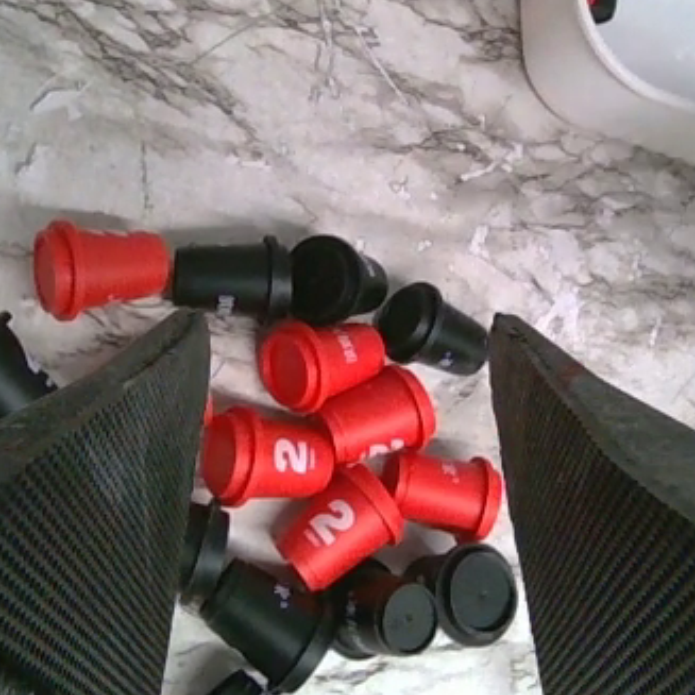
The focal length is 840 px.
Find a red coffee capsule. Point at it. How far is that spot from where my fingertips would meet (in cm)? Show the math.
Where the fingertips would meet: at (321, 328), depth ≈ 15.0 cm
Red coffee capsule: at (349, 521), depth ≈ 30.5 cm
Ahead = object depth − fingertip depth = 30.5 − 15.0 = 15.5 cm
Right of the fingertips ≈ 0.4 cm
Down from the fingertips ≈ 9.0 cm
Distance = √(ahead² + right² + down²) = √(15.5² + 0.4² + 9.0²) = 17.9 cm
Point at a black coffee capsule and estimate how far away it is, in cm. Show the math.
Location: (421, 326)
Opposite edges: (387, 301), (474, 373)
Size in pixels = √((474 − 387)² + (373 − 301)²) = 113 px
Actual size ≈ 4.9 cm
Distance = focal length × actual size / size in pixels = 840 × 4.9 / 113 = 36.4 cm
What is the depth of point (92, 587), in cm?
8.4
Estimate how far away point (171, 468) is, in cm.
11.8
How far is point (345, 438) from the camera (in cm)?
31.9
